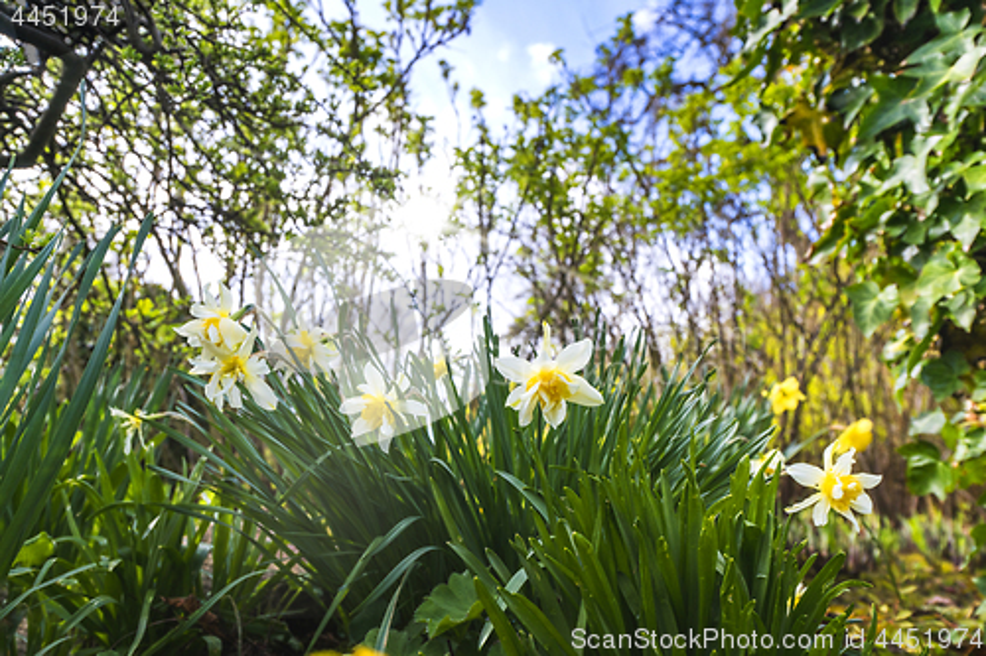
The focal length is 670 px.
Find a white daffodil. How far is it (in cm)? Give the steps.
Pixel: (549, 381)
Edge pixels: (507, 396), (588, 361)
Size in pixels = sqrt((588 - 507)^2 + (396 - 361)^2) = 88 px
True size ≈ 7.2 cm
Distance from the camera = focal length * true size / size in pixels = 670 * 7.2 / 88 = 54.8 cm
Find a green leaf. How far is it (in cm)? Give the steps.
Pixel: (450, 605)
Edge pixels: (424, 623), (474, 588)
Size in pixels = sqrt((474 - 424)^2 + (623 - 588)^2) = 61 px
True size ≈ 4.7 cm
Distance from the camera = focal length * true size / size in pixels = 670 * 4.7 / 61 = 51.6 cm
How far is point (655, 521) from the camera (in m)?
0.495
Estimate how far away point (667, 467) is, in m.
0.665
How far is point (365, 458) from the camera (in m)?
0.617
